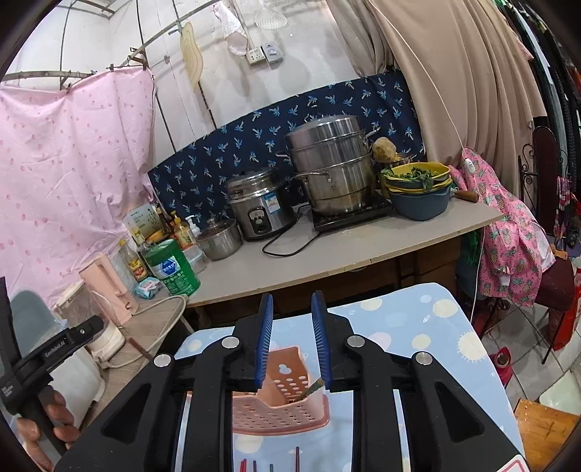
Input: Estimate depth: the surface at (140, 218). [cm] A rough figure will do.
Output: 98 cm
Input: Would you say the surface at (116, 133) or the surface at (167, 336) is farther from the camera?
Output: the surface at (116, 133)
Input: What's the range from the camera to the surface at (232, 310) (cm)? A rough figure will do.
Output: 75 cm
